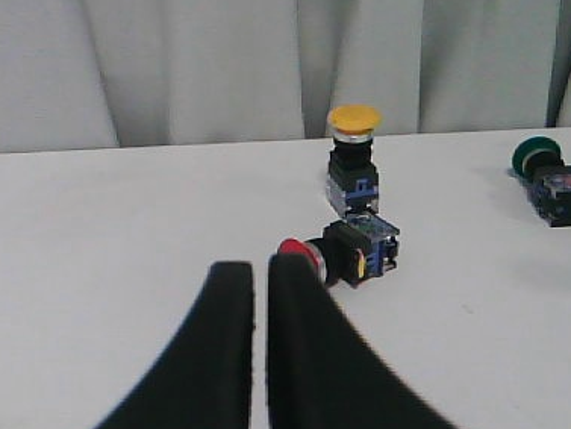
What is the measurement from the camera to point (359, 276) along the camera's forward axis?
0.479 metres

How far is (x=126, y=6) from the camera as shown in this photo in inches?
24.38

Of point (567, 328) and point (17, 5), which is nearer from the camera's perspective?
point (567, 328)

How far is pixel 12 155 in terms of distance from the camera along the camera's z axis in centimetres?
67.3

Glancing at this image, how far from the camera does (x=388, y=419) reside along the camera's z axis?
75mm

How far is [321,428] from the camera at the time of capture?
0.241 feet

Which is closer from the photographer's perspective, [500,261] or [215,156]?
[500,261]

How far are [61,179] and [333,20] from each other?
26.9cm

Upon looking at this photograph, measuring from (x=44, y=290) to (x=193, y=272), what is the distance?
98 mm

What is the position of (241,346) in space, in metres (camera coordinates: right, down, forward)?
(-0.005, 0.016, 0.094)

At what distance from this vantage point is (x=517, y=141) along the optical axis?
657mm

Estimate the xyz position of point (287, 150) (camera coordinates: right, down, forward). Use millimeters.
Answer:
(1, -56, 659)

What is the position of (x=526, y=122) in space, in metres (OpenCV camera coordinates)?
(0.223, -0.086, 0.687)

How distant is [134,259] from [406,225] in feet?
0.650

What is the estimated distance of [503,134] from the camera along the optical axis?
673 mm

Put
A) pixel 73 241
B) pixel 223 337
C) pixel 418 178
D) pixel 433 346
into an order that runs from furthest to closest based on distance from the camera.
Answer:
1. pixel 418 178
2. pixel 73 241
3. pixel 433 346
4. pixel 223 337

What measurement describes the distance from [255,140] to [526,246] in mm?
265

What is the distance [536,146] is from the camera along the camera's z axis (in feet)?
1.901

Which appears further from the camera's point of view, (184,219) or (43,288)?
(184,219)

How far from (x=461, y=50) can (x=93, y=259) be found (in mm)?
354

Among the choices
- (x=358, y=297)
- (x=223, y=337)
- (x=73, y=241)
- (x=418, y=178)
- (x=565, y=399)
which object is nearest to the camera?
(x=223, y=337)

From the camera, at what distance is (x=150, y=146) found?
692 millimetres

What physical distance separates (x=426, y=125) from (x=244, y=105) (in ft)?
0.560
